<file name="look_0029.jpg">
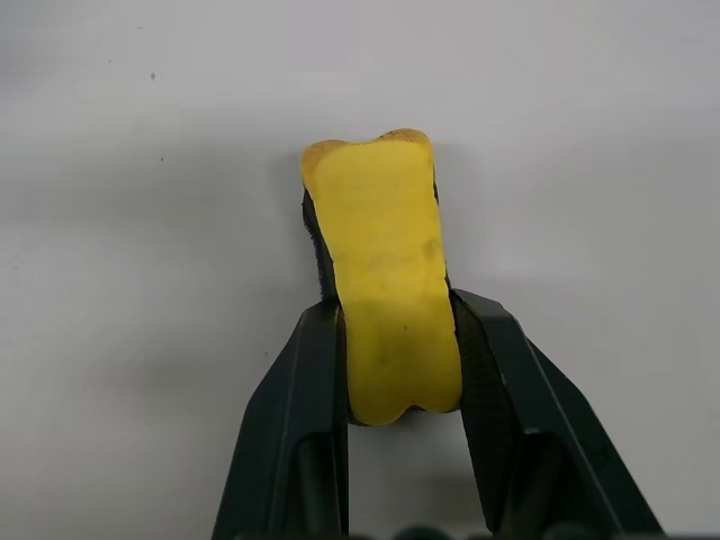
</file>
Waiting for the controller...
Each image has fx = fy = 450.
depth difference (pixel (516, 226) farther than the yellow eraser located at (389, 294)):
26 mm
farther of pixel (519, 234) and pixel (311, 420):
Pixel (519, 234)
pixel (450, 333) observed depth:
87 mm
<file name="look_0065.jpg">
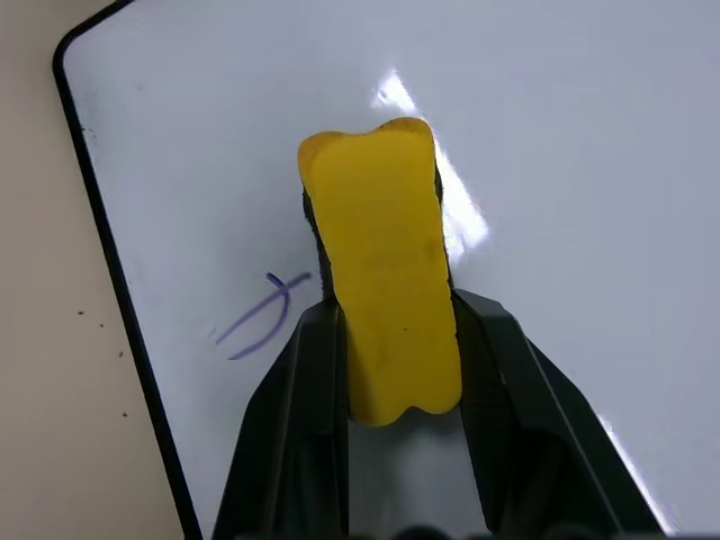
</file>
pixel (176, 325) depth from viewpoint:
137 mm
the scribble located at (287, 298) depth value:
129 mm
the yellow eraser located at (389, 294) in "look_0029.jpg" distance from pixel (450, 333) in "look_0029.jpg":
14 mm
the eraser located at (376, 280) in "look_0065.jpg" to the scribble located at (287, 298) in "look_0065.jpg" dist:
47 mm
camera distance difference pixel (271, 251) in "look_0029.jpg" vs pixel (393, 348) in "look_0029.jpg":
25 mm
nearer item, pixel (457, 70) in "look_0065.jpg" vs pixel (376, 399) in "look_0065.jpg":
Pixel (376, 399) in "look_0065.jpg"
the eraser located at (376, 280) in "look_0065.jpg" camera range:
89 mm
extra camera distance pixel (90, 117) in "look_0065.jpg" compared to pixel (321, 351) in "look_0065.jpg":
86 mm
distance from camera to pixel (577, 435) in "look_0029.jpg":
61 mm
